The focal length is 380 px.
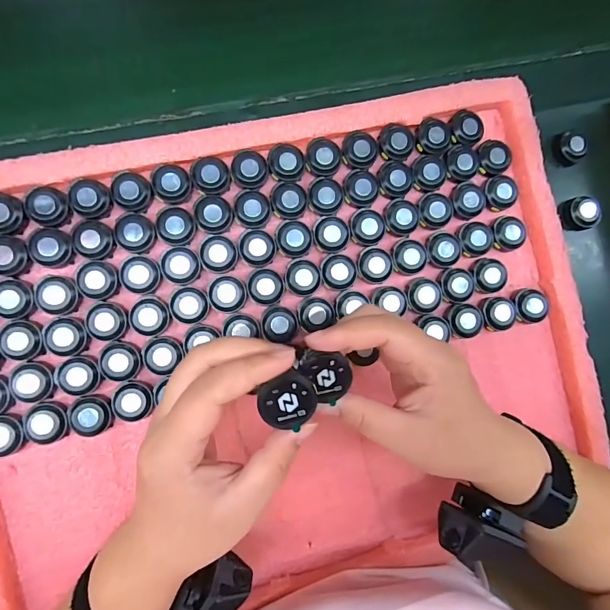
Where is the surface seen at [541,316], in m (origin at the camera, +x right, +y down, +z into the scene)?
(0.197, 0.009, 0.316)

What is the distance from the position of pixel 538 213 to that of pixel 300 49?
0.856 ft

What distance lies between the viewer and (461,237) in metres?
0.32

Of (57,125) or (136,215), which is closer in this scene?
(136,215)

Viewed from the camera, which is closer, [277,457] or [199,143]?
[277,457]

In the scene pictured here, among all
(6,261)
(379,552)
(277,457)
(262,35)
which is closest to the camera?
(277,457)

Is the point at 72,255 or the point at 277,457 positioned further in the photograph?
the point at 72,255

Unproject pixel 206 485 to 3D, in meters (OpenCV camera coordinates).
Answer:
(-0.046, 0.085, 0.178)

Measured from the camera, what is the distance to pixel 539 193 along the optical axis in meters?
0.33

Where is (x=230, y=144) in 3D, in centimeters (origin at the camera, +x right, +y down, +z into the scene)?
(-5.8, -12.5, 29.6)

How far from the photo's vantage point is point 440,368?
19.7 centimetres

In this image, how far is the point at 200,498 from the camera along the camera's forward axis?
175 millimetres

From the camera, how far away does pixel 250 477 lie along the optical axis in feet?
0.60

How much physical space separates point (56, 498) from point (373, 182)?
344 mm

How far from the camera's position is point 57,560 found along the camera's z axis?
0.918ft

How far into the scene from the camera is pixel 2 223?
275mm

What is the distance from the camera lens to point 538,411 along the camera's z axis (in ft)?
1.10

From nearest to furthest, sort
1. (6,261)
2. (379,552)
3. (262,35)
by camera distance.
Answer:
(6,261), (379,552), (262,35)

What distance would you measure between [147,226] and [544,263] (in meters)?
0.33

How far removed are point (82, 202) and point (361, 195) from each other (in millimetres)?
213

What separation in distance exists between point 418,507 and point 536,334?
18.0 centimetres

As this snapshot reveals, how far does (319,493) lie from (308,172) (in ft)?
0.87

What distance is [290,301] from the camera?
1.027 ft
